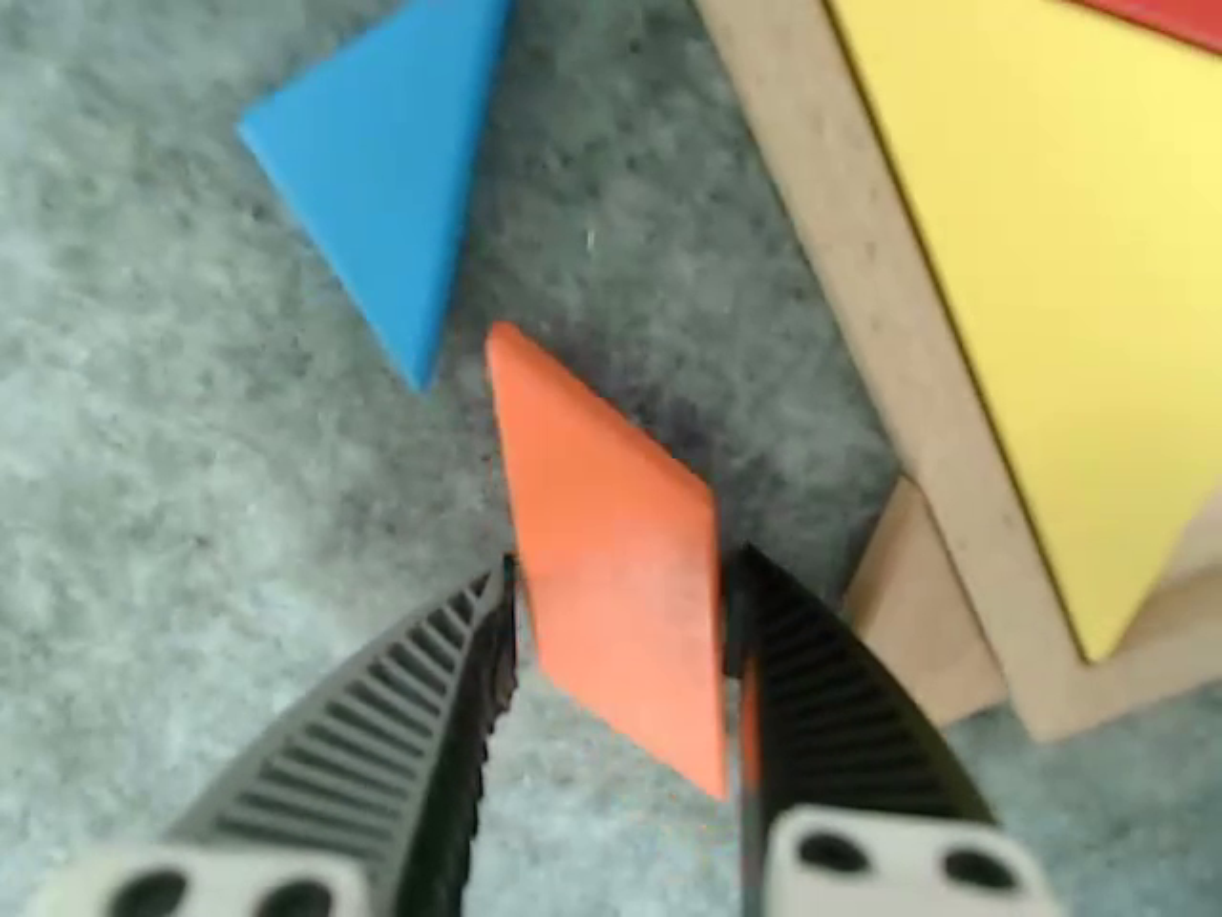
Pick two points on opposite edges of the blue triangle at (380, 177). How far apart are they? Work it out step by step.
Physical span ≈ 2.2 cm
Opposite edges: (249, 150), (468, 195)
Span in the image = sqrt((468 - 249)^2 + (195 - 150)^2) = 224 px
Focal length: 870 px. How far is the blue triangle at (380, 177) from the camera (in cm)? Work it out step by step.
Depth = focal length * physical span / span in the image = 870 * 2.2 / 224 = 8.5 cm
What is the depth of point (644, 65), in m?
0.093
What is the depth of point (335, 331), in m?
0.105
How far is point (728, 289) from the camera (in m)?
0.103
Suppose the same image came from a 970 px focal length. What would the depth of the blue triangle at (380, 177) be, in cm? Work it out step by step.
Depth = focal length * physical span / span in the image = 970 * 2.2 / 224 = 9.5 cm
